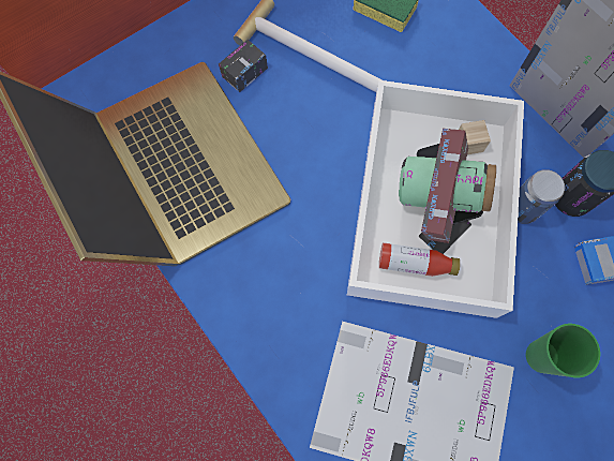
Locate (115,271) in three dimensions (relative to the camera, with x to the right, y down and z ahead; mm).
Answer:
(-660, 145, 1768)

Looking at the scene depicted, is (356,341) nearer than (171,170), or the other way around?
(356,341)

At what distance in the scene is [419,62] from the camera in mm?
1015

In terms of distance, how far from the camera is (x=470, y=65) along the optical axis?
1011mm

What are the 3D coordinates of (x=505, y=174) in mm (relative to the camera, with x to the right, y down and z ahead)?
(357, -100, 903)

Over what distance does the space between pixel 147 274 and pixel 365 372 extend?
114.2cm

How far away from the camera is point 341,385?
818 millimetres

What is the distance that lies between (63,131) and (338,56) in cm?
52.2

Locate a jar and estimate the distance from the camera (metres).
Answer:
(465, 190), 0.815 metres

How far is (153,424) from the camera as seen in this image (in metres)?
1.602

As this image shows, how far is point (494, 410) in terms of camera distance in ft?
2.623

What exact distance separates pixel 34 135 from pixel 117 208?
15.3 cm

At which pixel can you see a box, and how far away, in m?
[243,65], 0.970 m

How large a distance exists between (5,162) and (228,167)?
4.498ft

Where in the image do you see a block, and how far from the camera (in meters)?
[476,136], 0.908 meters

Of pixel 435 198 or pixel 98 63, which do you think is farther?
pixel 98 63

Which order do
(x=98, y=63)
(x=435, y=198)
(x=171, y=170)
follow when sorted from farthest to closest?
(x=98, y=63)
(x=171, y=170)
(x=435, y=198)

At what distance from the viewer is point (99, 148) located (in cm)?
90.2

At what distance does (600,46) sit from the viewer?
2.541 ft

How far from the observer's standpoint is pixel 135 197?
89.9 centimetres
